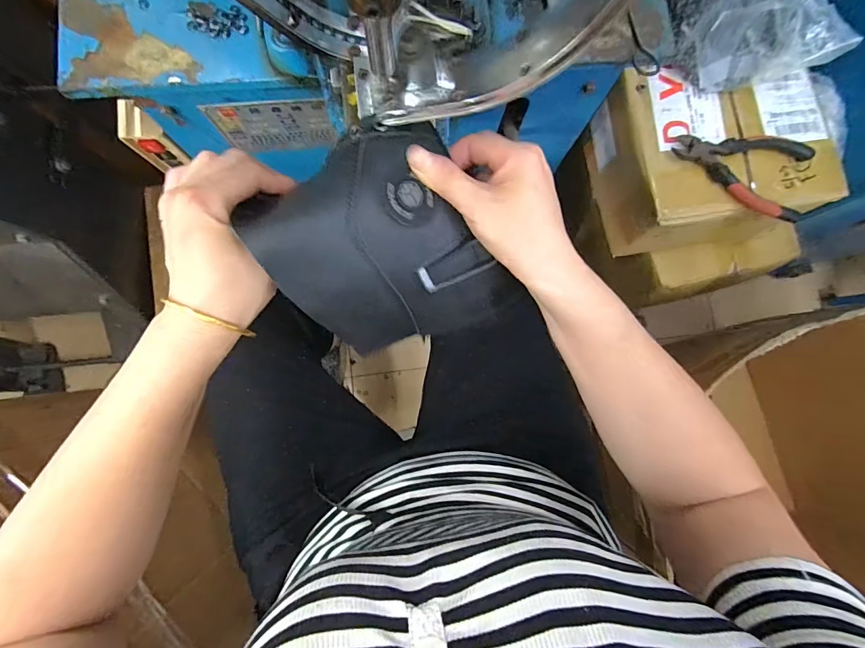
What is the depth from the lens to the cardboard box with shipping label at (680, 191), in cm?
51.7
